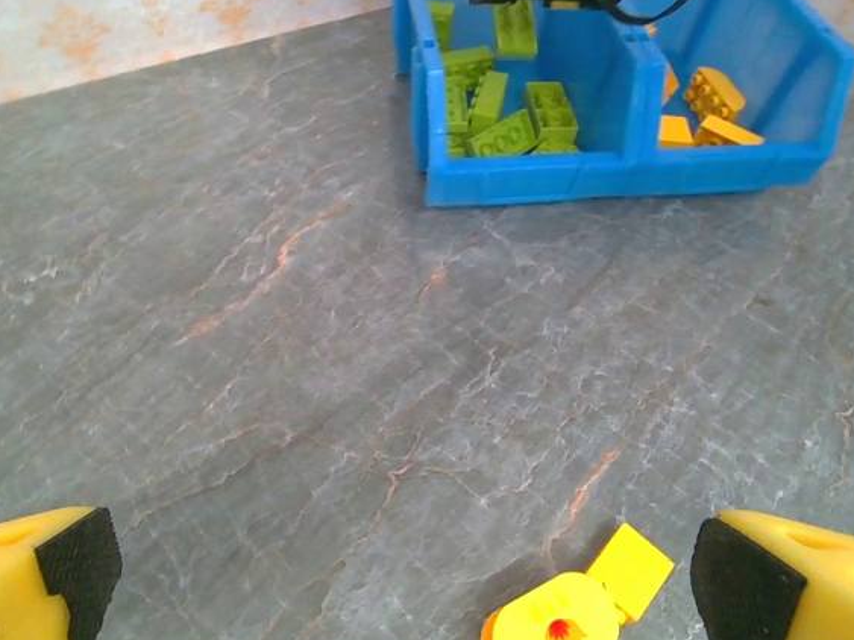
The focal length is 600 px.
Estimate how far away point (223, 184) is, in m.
0.477
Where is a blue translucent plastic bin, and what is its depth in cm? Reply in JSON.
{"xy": [745, 26], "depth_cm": 50.7}
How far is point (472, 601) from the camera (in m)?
0.310
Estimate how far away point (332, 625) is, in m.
0.301
